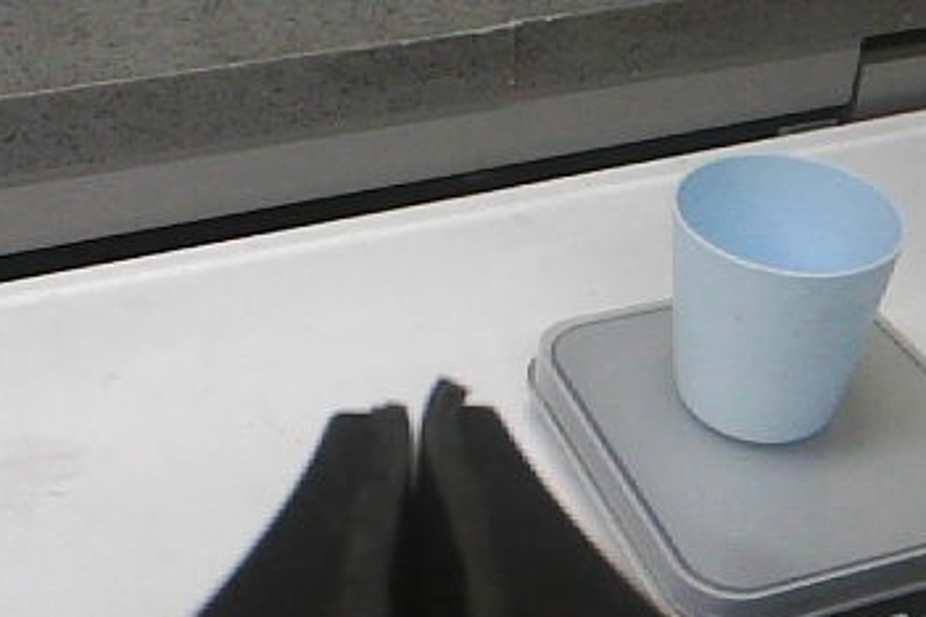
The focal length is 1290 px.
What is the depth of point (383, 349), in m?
0.563
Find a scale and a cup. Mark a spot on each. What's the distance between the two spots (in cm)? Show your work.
Scale: at (879, 570), depth ~ 41.7 cm
Cup: at (787, 241), depth ~ 46.7 cm
Gap in the image plane ~ 10.5 cm
Depth gap = 46.7 - 41.7 = 5.0 cm
Straight-line distance = sqrt(gap in the image plane**2 + depth gap**2) = sqrt(10.5**2 + 5.0**2) = 11.6 cm
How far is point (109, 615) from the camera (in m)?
0.442
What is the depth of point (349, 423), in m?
0.120
